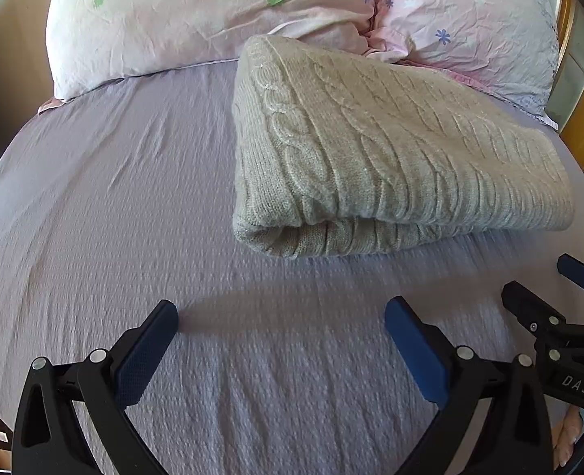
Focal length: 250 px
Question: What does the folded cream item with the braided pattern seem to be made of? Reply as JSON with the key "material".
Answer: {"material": "knitted fabric"}

Question: How far into the scene is the point at <269, 437>, counting from the camera?
Answer: 0.083 m

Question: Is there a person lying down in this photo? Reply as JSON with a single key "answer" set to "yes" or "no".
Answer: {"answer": "no"}

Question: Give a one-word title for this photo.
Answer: Bed

Question: Is the lilac bed at <100, 218> at a shallower depth than the point at <312, 212>? (yes/no)
Answer: no

